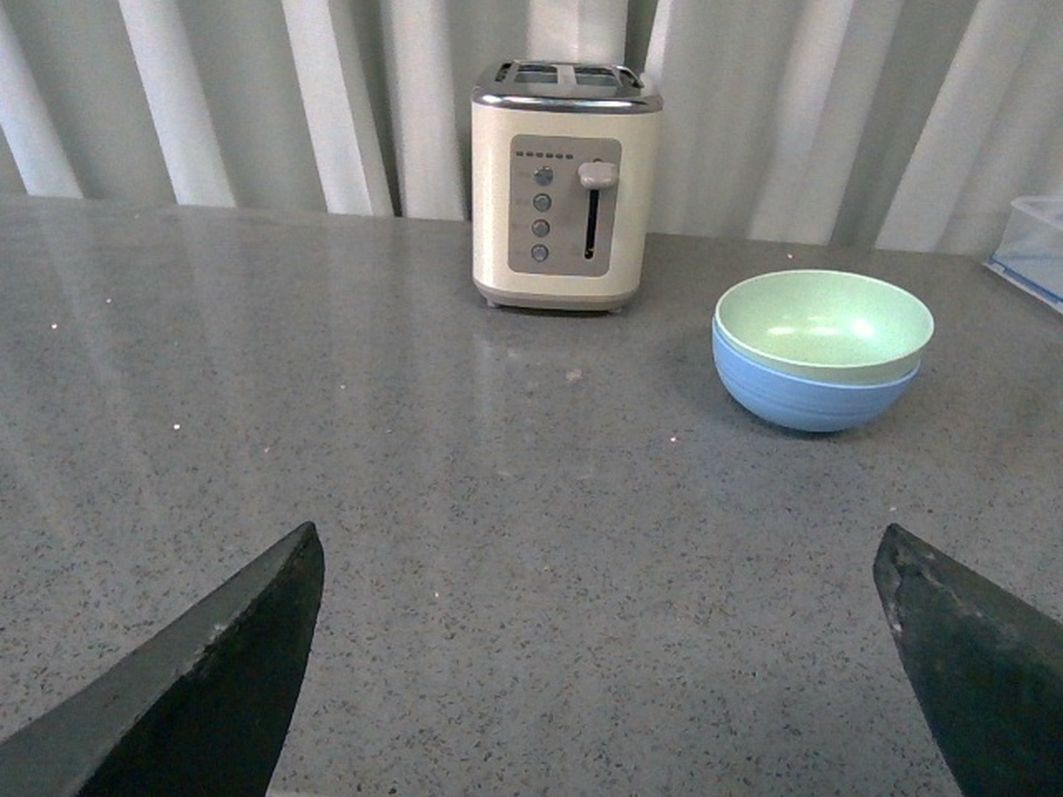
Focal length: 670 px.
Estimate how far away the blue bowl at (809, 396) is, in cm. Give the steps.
Real span ≈ 10.9 cm
Edge pixels: (716, 368), (890, 403)
Span in the image = sqrt((890 - 716)^2 + (403 - 368)^2) = 177 px
Depth = focal length * real span / span in the image = 670 * 10.9 / 177 = 41.3 cm
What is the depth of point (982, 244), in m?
0.768
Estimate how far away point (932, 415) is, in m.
0.471
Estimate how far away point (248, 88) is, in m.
0.750
